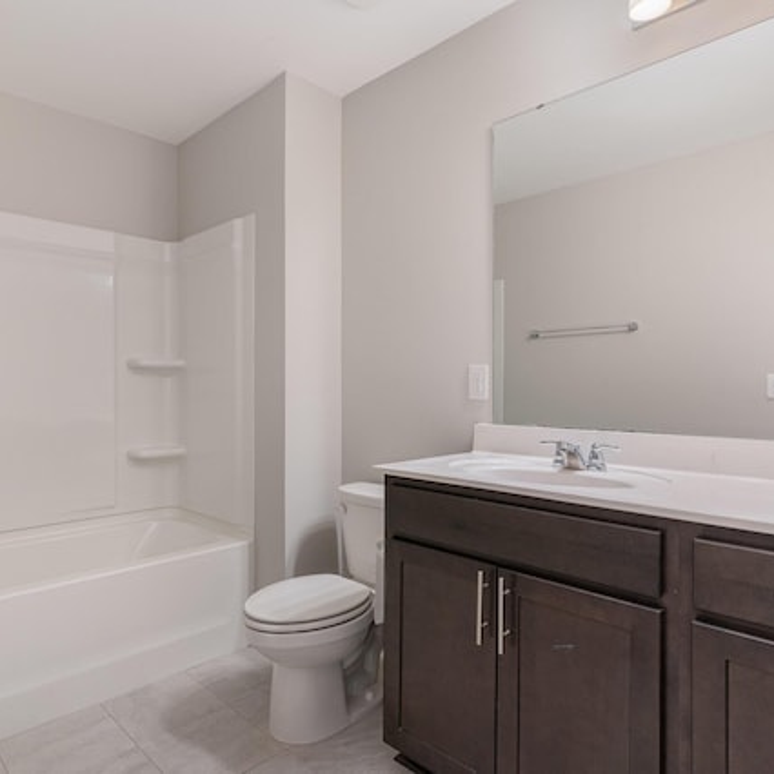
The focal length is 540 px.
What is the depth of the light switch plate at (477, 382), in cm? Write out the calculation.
Endpoints: (479, 364), (479, 400)
Real size ≈ 13.8 cm
Apparent size = 400 - 364 = 36 px
Distance = focal length × real size / apparent size = 540 × 13.8 / 36 = 207.0 cm
